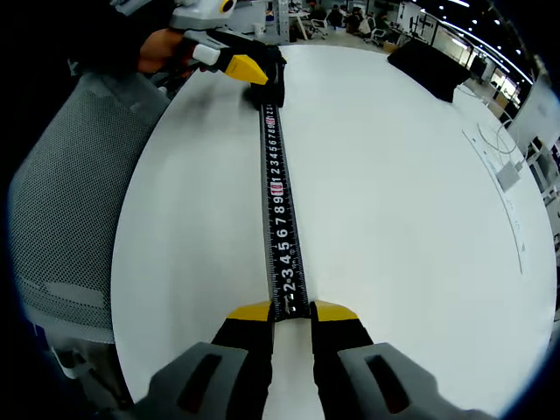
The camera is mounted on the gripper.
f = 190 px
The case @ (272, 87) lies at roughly 0.192 meters from the camera.
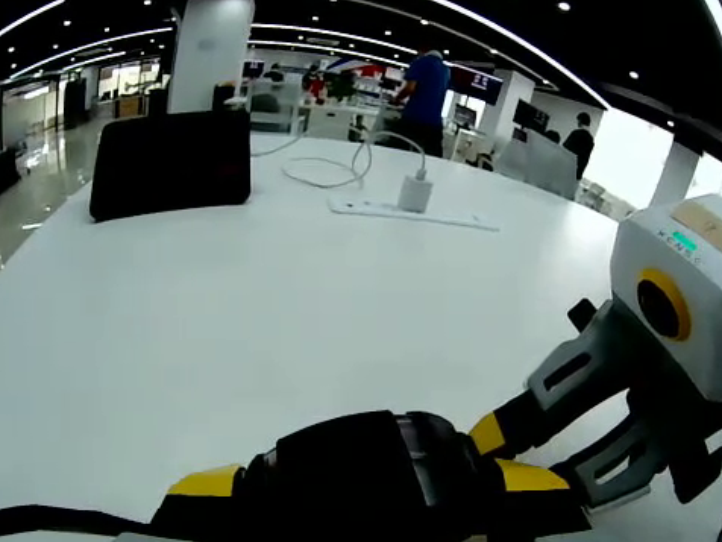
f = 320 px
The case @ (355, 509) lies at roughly 0.061 meters from the camera.
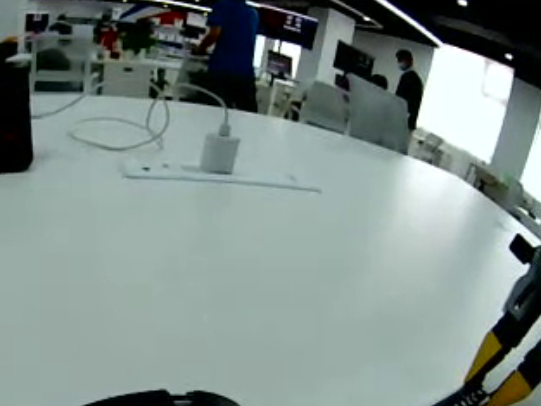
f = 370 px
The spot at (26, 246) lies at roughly 0.231 meters from the camera.
